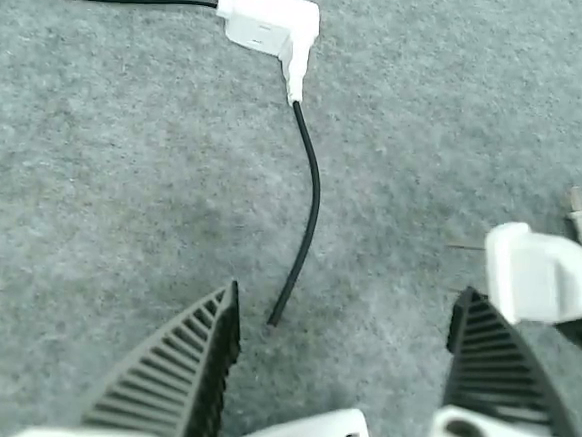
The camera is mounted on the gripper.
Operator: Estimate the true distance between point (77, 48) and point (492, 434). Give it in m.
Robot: ~0.234 metres
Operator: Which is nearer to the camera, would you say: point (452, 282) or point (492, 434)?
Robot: point (492, 434)
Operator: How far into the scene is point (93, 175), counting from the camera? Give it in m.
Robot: ~0.192 metres
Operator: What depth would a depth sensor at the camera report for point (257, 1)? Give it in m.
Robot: ~0.246 metres
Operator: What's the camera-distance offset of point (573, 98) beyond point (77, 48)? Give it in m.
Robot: ~0.179 metres
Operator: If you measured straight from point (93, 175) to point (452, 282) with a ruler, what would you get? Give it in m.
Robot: ~0.188 metres
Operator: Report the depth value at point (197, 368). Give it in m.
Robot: ~0.090 metres
